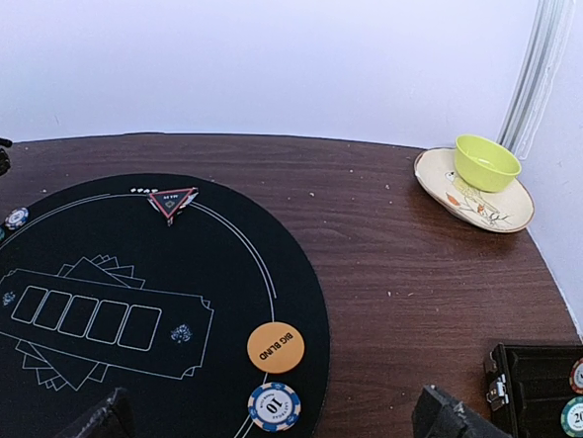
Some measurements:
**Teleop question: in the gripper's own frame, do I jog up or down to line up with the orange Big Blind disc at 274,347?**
Down

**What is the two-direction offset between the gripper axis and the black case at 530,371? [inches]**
Right 9.0 in; down 4.4 in

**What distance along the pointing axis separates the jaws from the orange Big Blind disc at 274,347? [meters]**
0.152 m

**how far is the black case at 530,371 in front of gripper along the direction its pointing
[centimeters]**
9.1 cm

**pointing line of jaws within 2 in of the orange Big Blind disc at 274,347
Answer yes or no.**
No

